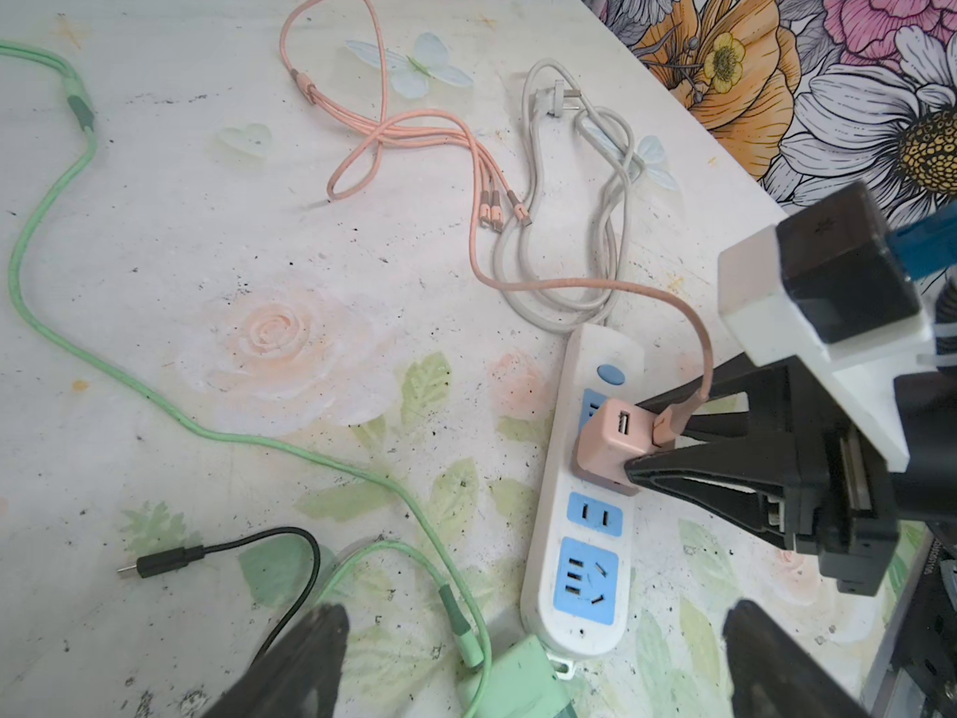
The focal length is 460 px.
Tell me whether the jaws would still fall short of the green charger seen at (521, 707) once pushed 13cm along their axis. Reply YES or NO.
NO
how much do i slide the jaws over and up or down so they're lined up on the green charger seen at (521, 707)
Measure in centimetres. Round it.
left by 1, down by 13
